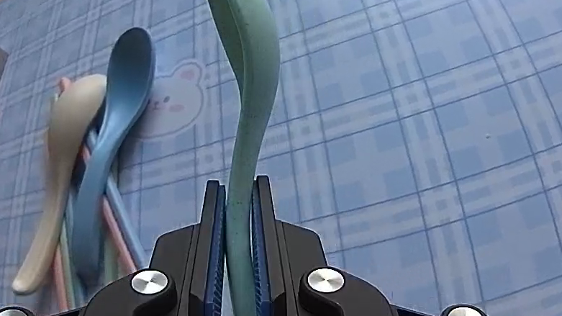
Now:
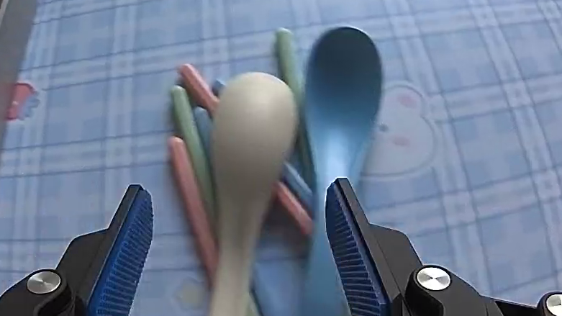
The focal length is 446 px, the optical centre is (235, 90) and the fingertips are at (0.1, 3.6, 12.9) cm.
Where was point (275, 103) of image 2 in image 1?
[87, 93]
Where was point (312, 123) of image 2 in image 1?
[108, 102]
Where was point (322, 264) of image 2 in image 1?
[82, 196]
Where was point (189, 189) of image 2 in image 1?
[46, 159]
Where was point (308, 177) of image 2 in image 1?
[97, 139]
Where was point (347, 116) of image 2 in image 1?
[129, 93]
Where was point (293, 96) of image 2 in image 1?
[107, 86]
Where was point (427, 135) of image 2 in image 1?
[198, 99]
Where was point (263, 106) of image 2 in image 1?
[77, 97]
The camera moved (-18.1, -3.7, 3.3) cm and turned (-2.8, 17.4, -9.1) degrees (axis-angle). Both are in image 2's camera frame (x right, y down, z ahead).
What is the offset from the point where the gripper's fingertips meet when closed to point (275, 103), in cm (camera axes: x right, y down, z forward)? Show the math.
In image 1: (87, 93)
Lens distortion: small
Corrected for the turn = (87, 93) rotated by (2.8, -17.4, 9.1) degrees = (-83, 30)
Shift in x = -83 - 275 = -358 px
Pixels from centre = -83 - 235 = -318 px
Depth = (focal length * move right - pixels from centre * move ahead) / shift = (446 * (-18.1) - (-318) * 3.3) / (-358) = (-8072.6 - (-1049.4)) / (-358) = -7023.2 / (-358) = 19.6 cm
Right of the camera = (x - centre x) * depth / focal length = (275 - 235) * 19.6 / 446 = 1.8 cm
Down from the camera = (y - centre y) * depth / focal length = (103 - 90) * 19.6 / 446 = 0.6 cm
From the fingertips = (right, down, depth) - fingertips = (1.8, 0.6, 19.6) - (0.1, 3.6, 12.9) = (1.7, -3.0, 6.7) cm
Is that point where the fingertips would close? no
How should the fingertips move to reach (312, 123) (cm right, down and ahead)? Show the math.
In image 1: (108, 102)
Lens distortion: small
Corrected for the turn = (108, 102) rotated by (2.8, -17.4, 9.1) degrees = (-56, 45)
Shift in x = -56 - 312 = -368 px
Pixels from centre = -56 - 235 = -291 px
Depth = (focal length * move right - pixels from centre * move ahead) / shift = (446 * (-18.1) - (-291) * 3.3) / (-368) = (-8072.6 - (-960.3)) / (-368) = -7112.3 / (-368) = 19.3 cm
Right of the camera = (x - centre x) * depth / focal length = (312 - 235) * 19.3 / 446 = 3.3 cm
Down from the camera = (y - centre y) * depth / focal length = (123 - 90) * 19.3 / 446 = 1.4 cm
From the fingertips = (right, down, depth) - fingertips = (3.3, 1.4, 19.3) - (0.1, 3.6, 12.9) = (3.2, -2.2, 6.4) cm
Is that point where the fingertips would close? no
